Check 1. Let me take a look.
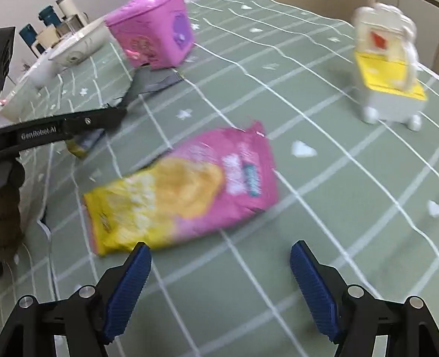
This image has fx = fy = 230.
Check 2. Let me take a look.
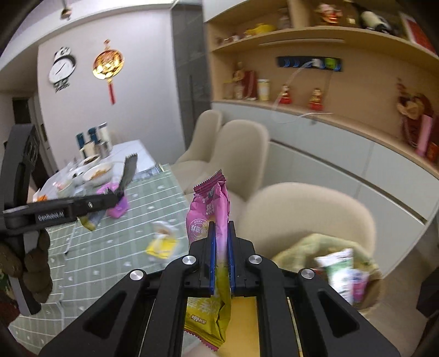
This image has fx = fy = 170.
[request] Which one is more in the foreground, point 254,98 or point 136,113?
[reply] point 254,98
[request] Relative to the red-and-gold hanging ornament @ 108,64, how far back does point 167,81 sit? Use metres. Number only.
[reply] 0.521
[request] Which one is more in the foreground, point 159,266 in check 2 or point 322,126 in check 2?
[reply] point 159,266 in check 2
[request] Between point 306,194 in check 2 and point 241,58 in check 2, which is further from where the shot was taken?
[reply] point 241,58 in check 2
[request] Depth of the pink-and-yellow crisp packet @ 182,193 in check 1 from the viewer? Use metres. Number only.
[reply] 0.143
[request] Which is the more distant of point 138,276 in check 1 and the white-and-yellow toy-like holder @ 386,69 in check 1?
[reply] white-and-yellow toy-like holder @ 386,69 in check 1
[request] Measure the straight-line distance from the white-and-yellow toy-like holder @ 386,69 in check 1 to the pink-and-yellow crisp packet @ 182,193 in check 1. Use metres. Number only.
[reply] 0.185
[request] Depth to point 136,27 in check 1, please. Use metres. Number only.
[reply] 0.195
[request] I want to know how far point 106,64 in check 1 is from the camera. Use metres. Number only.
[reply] 0.331
